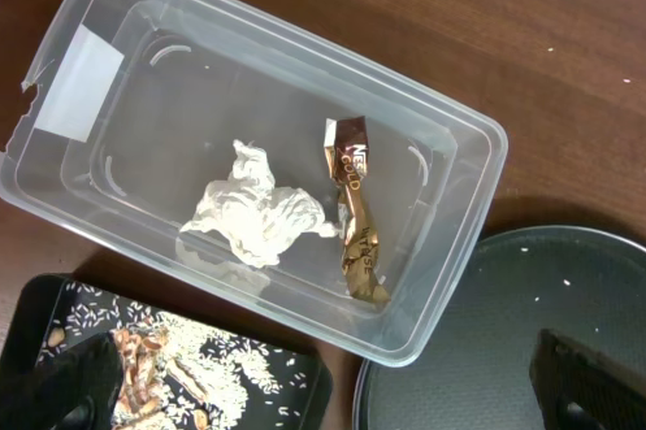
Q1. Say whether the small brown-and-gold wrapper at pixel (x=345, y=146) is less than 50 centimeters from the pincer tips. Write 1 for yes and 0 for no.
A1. 1

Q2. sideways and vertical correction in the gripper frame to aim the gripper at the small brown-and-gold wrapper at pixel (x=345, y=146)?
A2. right: 1.2 centimeters, down: 3.8 centimeters

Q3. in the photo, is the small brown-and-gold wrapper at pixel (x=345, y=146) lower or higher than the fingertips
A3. higher

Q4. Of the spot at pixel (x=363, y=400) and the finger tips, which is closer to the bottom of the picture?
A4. the spot at pixel (x=363, y=400)

